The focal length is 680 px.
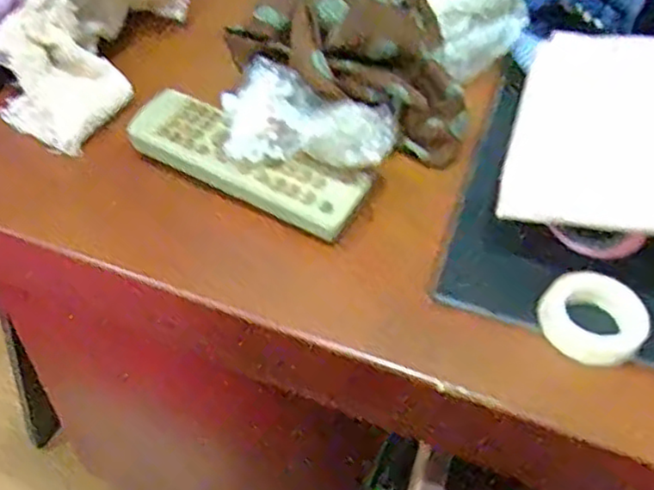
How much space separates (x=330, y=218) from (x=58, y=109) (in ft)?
0.51

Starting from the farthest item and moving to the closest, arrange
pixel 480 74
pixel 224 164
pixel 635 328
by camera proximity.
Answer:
pixel 480 74
pixel 224 164
pixel 635 328

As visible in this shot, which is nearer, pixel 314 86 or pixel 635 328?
pixel 635 328

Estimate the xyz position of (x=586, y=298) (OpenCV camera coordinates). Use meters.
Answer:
(0.101, 0.022, 0.300)

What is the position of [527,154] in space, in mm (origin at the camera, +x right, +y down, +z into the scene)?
(79, -37, 301)

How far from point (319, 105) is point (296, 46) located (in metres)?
0.03

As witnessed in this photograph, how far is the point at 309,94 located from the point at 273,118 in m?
0.02

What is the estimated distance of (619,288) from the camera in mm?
300

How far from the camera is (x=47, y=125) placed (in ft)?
1.11

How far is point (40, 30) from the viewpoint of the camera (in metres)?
0.35

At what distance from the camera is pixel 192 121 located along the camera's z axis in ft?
1.12

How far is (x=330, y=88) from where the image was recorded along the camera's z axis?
0.33 meters

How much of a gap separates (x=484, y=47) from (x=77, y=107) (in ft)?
0.74

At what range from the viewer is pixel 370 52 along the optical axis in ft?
1.08

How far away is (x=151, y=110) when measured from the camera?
343 mm

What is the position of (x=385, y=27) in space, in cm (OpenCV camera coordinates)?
(2.4, -10.0, 32.5)

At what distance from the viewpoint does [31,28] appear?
0.35 metres

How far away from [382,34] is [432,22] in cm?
6.3

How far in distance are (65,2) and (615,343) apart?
0.980 ft

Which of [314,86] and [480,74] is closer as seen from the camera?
[314,86]

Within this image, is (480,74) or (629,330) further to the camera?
(480,74)

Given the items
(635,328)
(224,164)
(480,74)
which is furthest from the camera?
(480,74)

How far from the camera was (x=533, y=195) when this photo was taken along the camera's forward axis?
0.30 m
